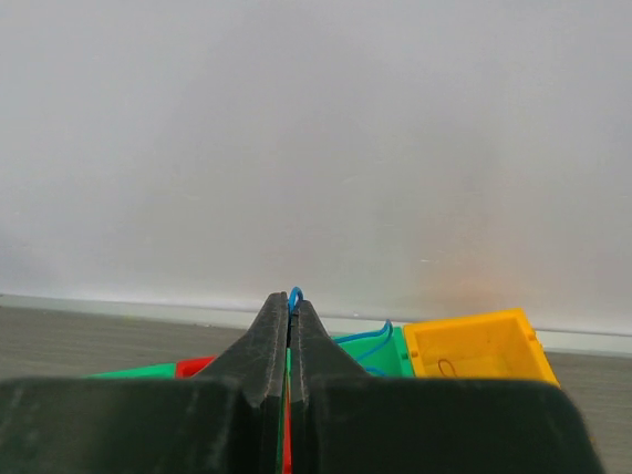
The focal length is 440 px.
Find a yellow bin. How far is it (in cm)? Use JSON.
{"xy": [496, 344], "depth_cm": 46.6}
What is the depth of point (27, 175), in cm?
48.0
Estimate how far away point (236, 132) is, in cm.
38.1
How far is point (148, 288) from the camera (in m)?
0.61
